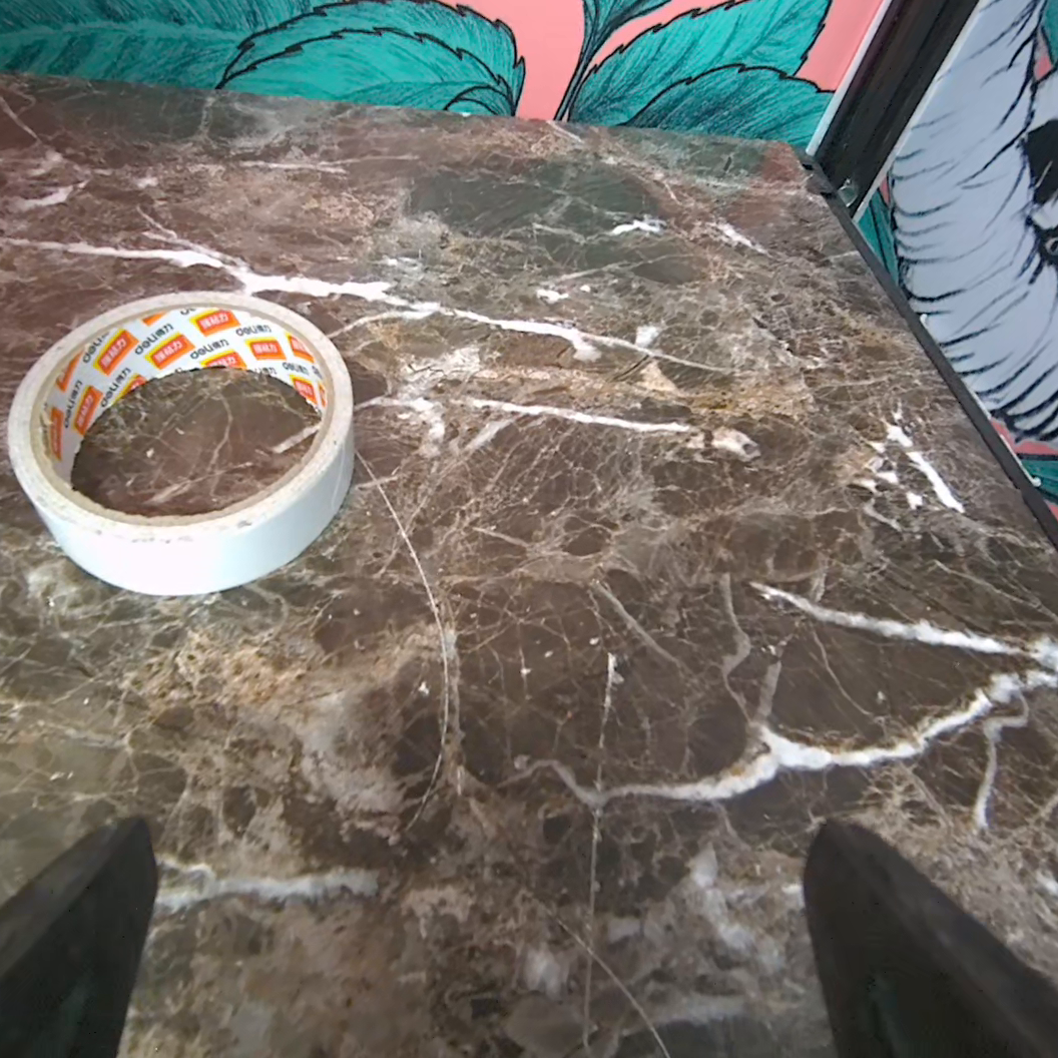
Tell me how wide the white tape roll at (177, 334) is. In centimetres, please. 8.8 centimetres
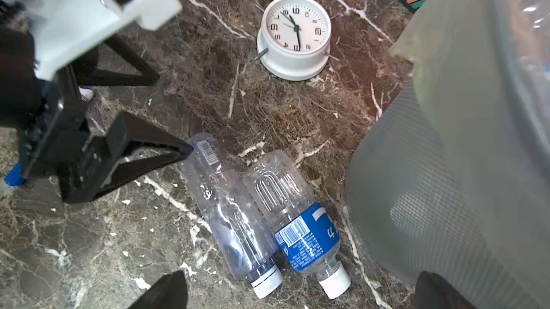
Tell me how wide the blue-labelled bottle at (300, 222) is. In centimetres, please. 6.1 centimetres
